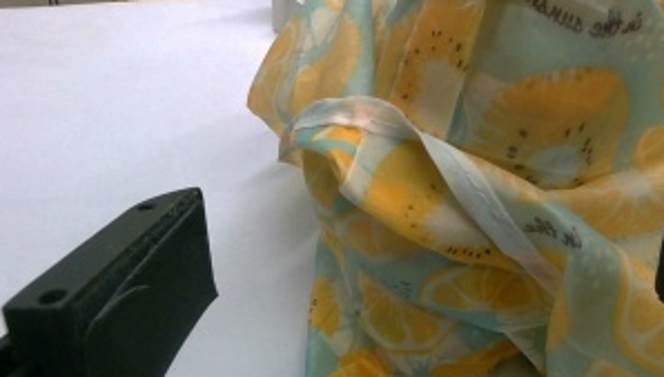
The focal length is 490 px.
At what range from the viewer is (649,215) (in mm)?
122

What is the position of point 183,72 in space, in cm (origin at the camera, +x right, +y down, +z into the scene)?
(-10.4, -8.2, 35.3)

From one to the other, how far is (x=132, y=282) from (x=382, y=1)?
0.368ft

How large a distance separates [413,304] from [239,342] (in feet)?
0.241

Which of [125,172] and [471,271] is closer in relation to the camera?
[471,271]

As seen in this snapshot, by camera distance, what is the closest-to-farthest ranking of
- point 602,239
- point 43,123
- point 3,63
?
point 602,239 < point 43,123 < point 3,63

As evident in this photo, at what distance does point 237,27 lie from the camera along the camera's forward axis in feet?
1.383

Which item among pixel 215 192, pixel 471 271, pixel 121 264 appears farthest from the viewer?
pixel 215 192

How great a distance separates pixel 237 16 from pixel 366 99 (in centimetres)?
35.9

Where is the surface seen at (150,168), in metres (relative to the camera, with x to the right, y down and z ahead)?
(-0.094, -0.011, 0.266)

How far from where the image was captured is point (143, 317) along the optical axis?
7.3cm

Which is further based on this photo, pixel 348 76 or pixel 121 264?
pixel 348 76

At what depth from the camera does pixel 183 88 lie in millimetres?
336

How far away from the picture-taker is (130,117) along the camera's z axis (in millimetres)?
304

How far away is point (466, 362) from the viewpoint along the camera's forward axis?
0.544 feet

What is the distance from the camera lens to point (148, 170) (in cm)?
26.5

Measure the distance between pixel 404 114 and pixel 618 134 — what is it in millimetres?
56

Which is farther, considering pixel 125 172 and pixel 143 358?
pixel 125 172

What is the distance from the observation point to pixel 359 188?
0.113m

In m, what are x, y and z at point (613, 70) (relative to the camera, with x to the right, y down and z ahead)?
(0.065, -0.027, 0.104)

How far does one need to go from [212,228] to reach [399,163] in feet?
0.459

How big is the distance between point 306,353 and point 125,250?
0.130m

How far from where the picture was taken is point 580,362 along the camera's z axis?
121 mm
